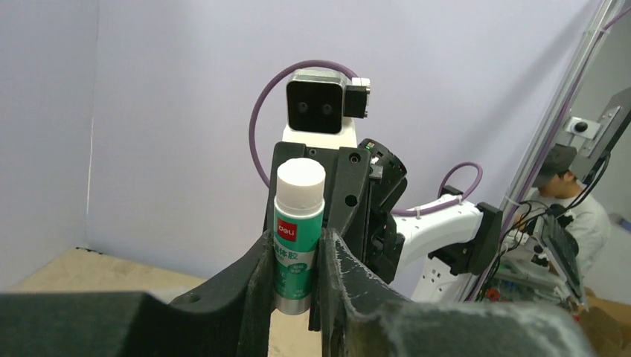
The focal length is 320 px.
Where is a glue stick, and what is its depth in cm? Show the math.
Pixel: (298, 200)
Edges: (274, 235), (319, 237)
Apparent size = √((319 − 274)² + (237 − 235)²) = 45 px
True size ≈ 1.7 cm
Distance = focal length × true size / apparent size = 320 × 1.7 / 45 = 12.1 cm
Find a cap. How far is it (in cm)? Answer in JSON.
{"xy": [559, 159], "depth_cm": 143.1}
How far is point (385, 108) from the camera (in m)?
0.737
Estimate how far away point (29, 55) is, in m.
0.564
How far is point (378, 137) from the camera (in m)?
0.758
